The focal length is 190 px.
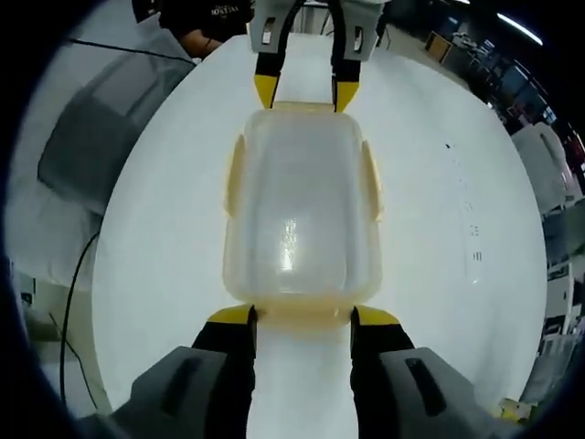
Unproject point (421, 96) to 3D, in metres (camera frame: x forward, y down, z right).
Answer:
(0.328, -0.308, 0.300)

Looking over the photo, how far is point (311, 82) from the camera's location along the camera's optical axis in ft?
0.973

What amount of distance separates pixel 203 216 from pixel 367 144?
22.9cm

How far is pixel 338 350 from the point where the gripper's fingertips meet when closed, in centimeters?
9.3

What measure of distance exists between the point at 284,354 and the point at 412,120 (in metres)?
0.419

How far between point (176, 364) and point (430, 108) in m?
0.538

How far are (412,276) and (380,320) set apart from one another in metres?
0.145

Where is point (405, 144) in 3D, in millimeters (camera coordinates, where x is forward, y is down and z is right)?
(258, -124, 169)

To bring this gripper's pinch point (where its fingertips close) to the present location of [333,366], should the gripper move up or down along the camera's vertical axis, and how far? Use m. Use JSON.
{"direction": "down", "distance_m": 0.096}

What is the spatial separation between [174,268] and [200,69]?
0.462 meters

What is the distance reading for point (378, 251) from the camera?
197 mm

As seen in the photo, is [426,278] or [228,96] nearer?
[426,278]

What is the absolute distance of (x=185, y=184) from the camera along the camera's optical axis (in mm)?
217

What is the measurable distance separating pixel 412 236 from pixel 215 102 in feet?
1.219

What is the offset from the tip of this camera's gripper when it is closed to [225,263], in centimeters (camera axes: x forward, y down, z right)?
(5.6, -1.3, -8.6)

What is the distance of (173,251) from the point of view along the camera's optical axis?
189mm

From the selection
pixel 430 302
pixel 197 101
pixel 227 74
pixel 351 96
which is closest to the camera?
pixel 351 96

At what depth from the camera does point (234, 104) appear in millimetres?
267

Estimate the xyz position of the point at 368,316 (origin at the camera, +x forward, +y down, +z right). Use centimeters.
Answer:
(8.9, 5.0, 3.7)

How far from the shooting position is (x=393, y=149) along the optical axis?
252mm

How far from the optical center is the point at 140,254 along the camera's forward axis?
0.184 metres

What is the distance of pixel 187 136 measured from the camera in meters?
0.243

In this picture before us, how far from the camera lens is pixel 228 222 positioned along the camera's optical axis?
19.9 centimetres

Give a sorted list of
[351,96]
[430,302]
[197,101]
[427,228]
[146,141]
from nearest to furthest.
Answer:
1. [351,96]
2. [430,302]
3. [427,228]
4. [146,141]
5. [197,101]

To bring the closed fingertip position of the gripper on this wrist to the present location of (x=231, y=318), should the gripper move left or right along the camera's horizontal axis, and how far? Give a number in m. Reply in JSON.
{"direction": "left", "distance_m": 0.046}

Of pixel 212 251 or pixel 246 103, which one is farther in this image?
pixel 246 103
